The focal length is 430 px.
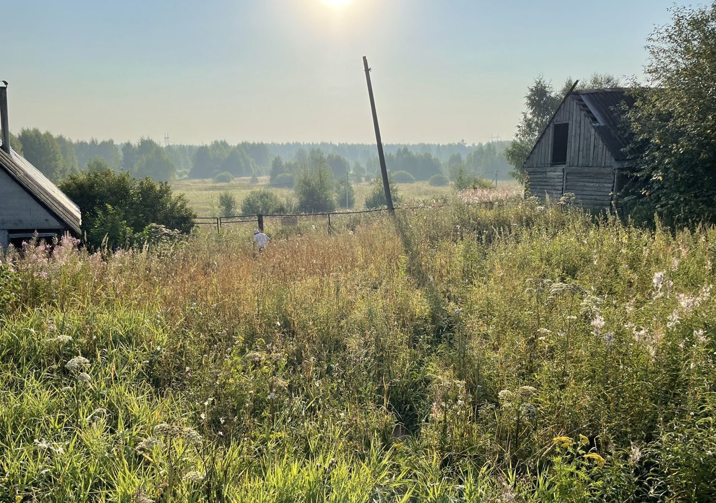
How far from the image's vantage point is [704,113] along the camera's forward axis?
13.3 metres

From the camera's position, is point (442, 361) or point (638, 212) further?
point (638, 212)

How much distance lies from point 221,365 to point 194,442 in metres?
1.53

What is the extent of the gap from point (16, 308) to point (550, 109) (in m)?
43.6

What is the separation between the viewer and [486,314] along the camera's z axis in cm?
556

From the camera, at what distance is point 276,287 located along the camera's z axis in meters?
6.18

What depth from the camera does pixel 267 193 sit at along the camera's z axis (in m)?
67.7

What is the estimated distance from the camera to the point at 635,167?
1734 cm

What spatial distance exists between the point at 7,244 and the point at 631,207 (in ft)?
68.8

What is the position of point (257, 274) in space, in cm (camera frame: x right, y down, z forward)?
(-158, 36, 677)

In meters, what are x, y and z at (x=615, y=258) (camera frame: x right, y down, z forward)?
(4.01, 0.11, 6.71)

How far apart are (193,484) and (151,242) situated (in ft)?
39.3

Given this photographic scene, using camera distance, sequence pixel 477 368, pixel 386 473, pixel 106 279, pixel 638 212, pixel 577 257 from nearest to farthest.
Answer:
pixel 386 473 → pixel 477 368 → pixel 106 279 → pixel 577 257 → pixel 638 212

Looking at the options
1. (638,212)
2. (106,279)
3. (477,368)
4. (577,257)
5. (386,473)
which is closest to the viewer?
(386,473)

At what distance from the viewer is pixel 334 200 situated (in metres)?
77.2

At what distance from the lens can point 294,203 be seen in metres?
71.8

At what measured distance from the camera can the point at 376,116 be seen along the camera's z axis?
1895 cm

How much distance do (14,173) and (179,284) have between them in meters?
9.59

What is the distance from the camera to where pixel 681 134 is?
14.5m

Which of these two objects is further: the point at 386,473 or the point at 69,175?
the point at 69,175

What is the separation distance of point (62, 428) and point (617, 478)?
3.85 m

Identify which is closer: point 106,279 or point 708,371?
point 708,371

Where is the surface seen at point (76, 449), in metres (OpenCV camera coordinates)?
(-1.99, 1.40, 3.05)
